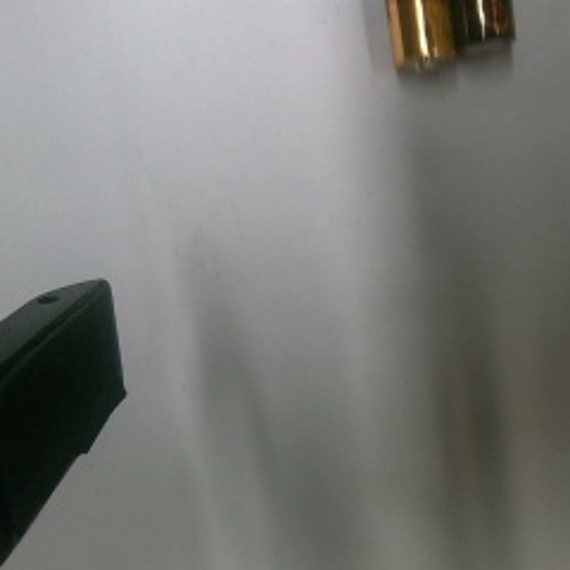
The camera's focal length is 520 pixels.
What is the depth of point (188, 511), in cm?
13.7
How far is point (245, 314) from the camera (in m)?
0.130
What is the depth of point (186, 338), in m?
0.130
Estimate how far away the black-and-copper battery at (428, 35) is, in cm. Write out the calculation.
Actual span ≈ 1.3 cm
Edges: (390, 35), (452, 35)
Span in pixels = 452 - 390 = 62 px
Depth = focal length × actual span / span in pixels = 520 × 1.3 / 62 = 10.9 cm
